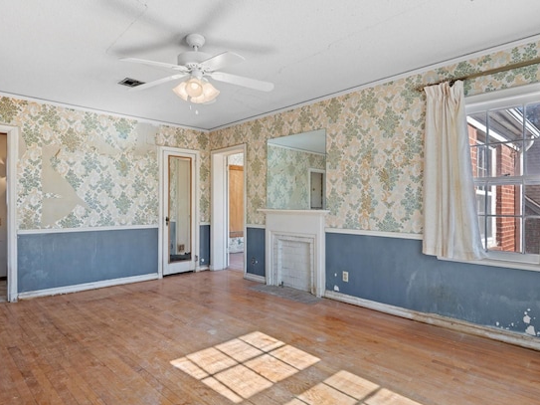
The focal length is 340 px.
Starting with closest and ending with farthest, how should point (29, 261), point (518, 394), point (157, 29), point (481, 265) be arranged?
point (518, 394) → point (157, 29) → point (481, 265) → point (29, 261)

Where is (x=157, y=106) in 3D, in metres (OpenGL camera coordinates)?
(-1.56, 1.32, -4.64)

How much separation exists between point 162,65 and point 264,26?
0.82 m

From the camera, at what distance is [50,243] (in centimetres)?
435

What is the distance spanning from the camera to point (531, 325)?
2.81 meters

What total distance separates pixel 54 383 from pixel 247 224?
354cm

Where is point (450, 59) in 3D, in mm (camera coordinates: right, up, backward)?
(1682, 1342, -3247)

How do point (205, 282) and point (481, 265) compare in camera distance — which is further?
point (205, 282)

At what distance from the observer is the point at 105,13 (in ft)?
7.77

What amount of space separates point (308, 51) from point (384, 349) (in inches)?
103

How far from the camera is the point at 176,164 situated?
18.8 ft

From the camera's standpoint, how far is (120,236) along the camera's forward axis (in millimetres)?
4994

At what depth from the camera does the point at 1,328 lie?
10.3 ft

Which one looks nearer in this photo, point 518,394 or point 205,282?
point 518,394

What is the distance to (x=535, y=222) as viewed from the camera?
2.93 meters

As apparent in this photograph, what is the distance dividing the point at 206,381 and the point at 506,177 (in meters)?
3.04

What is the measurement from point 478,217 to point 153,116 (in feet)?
14.7

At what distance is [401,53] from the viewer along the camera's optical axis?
311cm

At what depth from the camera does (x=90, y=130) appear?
470 cm

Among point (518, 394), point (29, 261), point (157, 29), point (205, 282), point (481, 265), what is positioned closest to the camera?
point (518, 394)

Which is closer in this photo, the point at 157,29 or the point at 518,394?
the point at 518,394

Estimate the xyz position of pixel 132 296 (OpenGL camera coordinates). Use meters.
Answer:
(-1.81, -1.23, -4.37)

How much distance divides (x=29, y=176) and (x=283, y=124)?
3410mm
